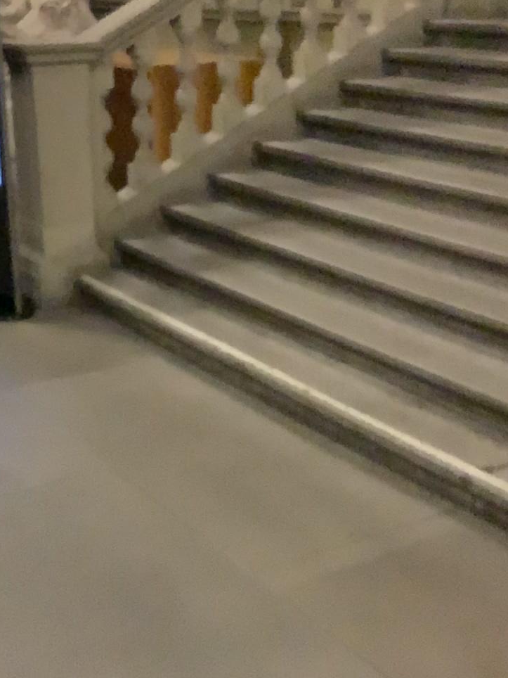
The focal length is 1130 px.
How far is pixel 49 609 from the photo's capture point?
307 centimetres

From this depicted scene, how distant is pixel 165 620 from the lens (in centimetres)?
303

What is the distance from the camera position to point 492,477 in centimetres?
363

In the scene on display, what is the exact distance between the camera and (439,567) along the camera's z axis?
3.33 metres

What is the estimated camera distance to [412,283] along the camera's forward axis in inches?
185

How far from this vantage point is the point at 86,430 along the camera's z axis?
4283mm

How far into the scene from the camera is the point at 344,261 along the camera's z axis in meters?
4.98

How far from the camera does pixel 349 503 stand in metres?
3.72

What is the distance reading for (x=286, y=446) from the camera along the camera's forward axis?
13.7 ft
